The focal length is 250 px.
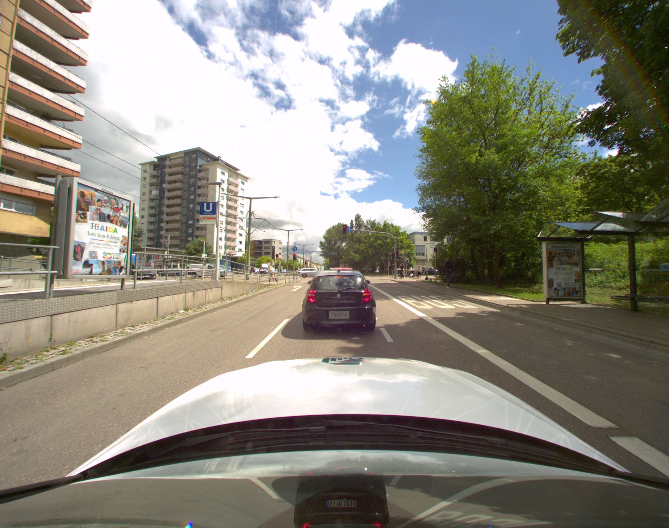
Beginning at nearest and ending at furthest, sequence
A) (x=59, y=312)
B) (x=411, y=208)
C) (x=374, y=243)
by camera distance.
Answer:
(x=59, y=312) → (x=411, y=208) → (x=374, y=243)

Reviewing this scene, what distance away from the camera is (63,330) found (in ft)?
14.5

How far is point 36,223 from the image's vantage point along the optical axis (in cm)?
2194

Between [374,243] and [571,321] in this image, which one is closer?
[571,321]

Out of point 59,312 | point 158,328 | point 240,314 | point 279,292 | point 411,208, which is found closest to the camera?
point 59,312

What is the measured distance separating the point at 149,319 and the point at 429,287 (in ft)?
47.5

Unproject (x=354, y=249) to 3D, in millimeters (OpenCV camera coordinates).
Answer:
(4353, -3663, 71238)

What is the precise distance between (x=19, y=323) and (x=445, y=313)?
9.11m

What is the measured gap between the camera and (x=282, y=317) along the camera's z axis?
7399mm

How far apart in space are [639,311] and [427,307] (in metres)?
5.86

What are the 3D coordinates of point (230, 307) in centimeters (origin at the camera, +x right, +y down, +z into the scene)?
(-411, 166, 946)

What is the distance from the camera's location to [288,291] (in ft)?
50.3

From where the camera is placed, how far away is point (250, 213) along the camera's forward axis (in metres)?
29.1

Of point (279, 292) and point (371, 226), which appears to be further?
point (371, 226)

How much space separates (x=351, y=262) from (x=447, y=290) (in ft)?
179

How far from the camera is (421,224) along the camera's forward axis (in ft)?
77.1

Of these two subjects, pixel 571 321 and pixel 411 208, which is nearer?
pixel 571 321

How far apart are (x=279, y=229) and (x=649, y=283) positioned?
50.5 meters

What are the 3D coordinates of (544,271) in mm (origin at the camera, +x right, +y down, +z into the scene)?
(7430, 331, 9060)

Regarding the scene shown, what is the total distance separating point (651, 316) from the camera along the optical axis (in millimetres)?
6666

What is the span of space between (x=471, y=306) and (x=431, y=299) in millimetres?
2224

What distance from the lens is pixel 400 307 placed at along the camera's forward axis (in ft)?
29.6

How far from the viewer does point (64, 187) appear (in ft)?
15.1
